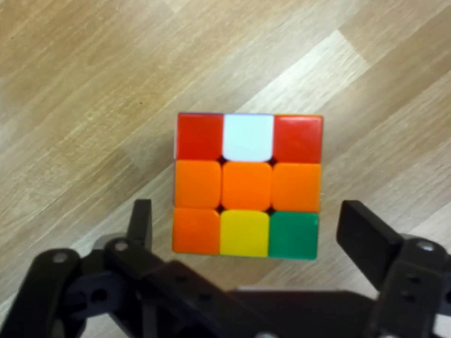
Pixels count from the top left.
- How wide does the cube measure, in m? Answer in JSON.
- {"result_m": 0.06}
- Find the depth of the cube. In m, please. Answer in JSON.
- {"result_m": 0.14}
